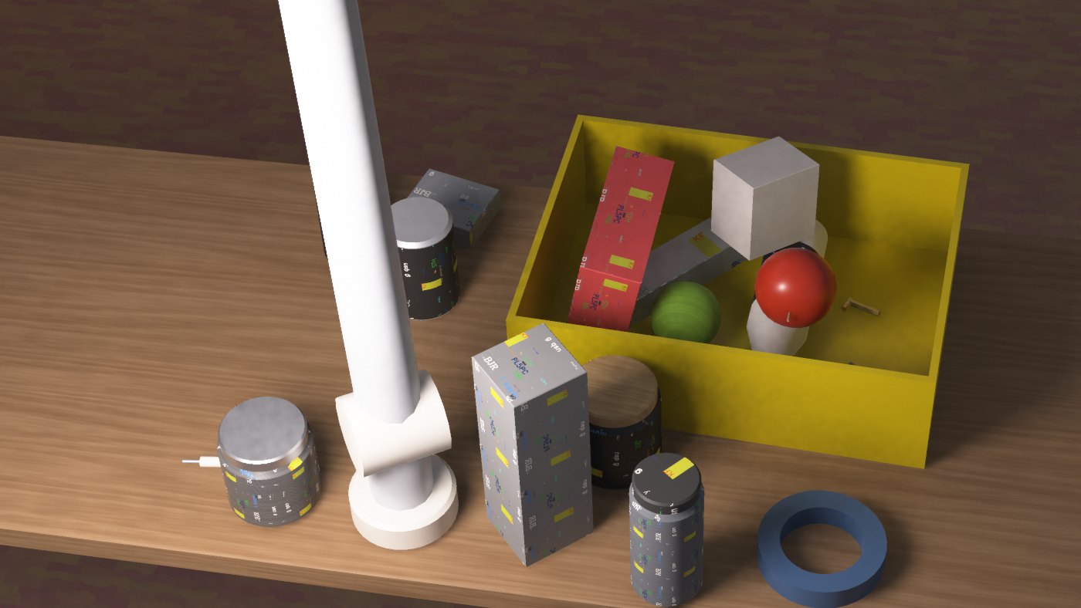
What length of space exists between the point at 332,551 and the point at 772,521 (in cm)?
40.5

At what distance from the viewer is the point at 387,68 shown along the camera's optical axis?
3.752m

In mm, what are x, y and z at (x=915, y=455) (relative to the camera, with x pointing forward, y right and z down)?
(1977, 351, 142)

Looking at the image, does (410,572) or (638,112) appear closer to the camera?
(410,572)

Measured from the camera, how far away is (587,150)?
220.2 cm

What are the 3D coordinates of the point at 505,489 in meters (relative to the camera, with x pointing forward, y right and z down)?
(1.883, -0.031, 0.165)

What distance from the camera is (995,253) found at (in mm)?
2183

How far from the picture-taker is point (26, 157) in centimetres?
235.2

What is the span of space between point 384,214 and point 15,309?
626 mm

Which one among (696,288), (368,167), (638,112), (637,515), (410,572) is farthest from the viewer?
(638,112)

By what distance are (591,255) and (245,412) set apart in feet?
1.175

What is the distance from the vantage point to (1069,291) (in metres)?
2.140

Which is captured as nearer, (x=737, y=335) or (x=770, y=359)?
(x=770, y=359)

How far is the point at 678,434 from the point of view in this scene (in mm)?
2029

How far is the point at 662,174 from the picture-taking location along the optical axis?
82.11 inches

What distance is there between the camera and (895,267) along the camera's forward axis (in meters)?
2.170

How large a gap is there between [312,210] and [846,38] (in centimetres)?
172.2
